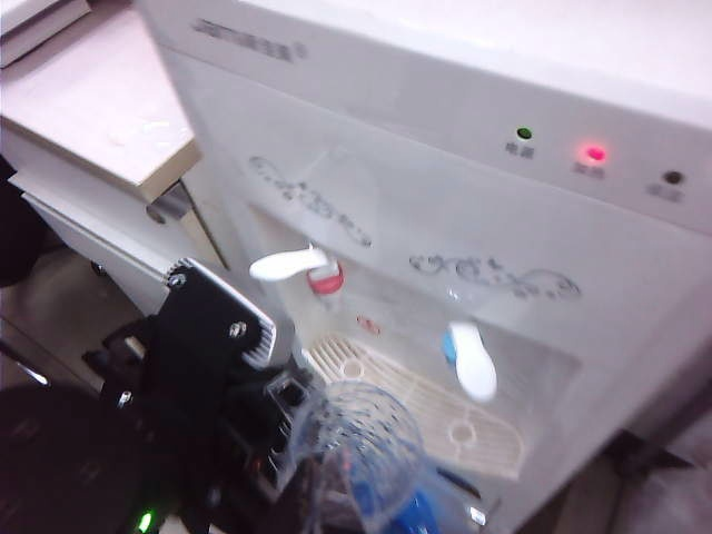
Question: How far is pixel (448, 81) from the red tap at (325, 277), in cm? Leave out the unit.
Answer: 18.6

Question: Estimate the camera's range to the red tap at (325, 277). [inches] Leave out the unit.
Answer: 13.3

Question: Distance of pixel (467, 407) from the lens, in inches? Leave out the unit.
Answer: 18.8

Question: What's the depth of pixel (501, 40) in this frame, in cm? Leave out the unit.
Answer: 16.6

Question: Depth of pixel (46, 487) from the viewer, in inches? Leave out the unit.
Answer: 6.1

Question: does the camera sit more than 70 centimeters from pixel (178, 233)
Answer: Nope.

